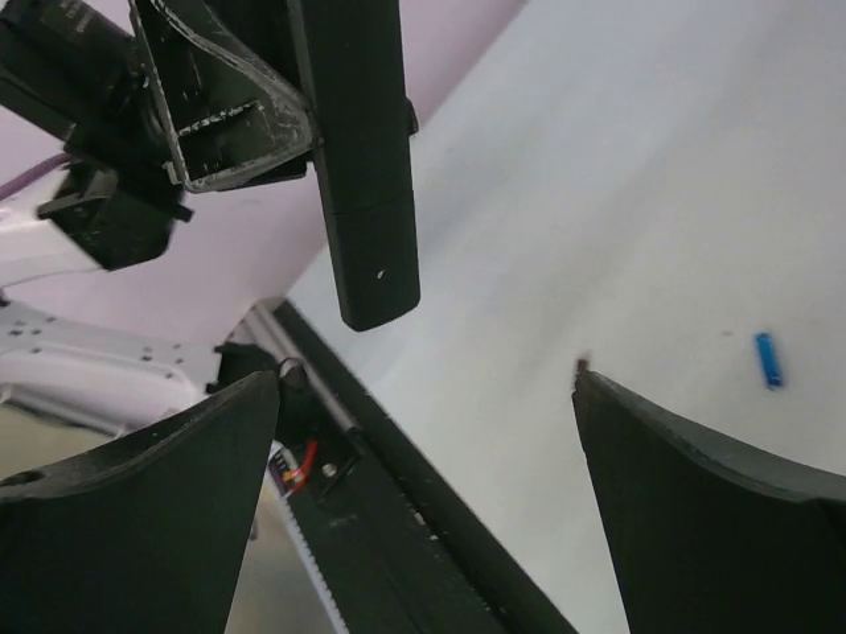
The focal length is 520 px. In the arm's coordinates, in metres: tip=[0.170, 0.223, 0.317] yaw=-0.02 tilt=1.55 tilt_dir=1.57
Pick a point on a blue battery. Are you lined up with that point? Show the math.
Blue battery: at (771, 369)
Spot straight below the gripper: (683, 569)
Gap right in the image: about 0.097 m
Gap up in the image: about 0.118 m
Image right, in the arm's axes = (cos(yaw), sin(yaw)) = (cos(-0.02), sin(-0.02)) = (1.000, -0.020)
Image up, in the arm's axes = (-sin(yaw), cos(yaw)) = (0.020, 1.000)
Move = gap right * image right + gap up * image up = 0.097 * (1.000, -0.020) + 0.118 * (0.020, 1.000) = (0.099, 0.116) m
Target = tip + move = (0.170, 0.223) + (0.099, 0.116) = (0.269, 0.339) m
Length of the move = sqrt(0.099^2 + 0.116^2) = 0.153 m
Lined up (within 0.02 m)? 0.153 >= 0.02, so no
